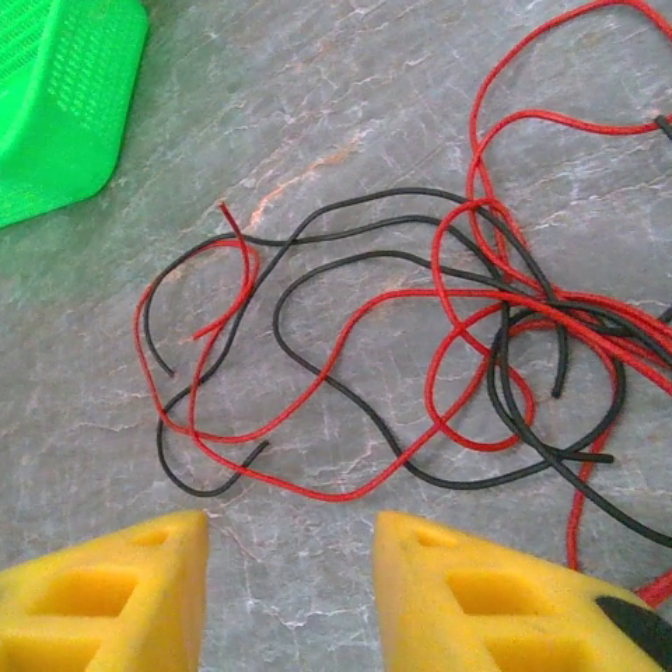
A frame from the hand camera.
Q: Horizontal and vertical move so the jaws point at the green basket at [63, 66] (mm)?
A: left 165 millimetres / up 73 millimetres
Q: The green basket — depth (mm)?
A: 391 millimetres
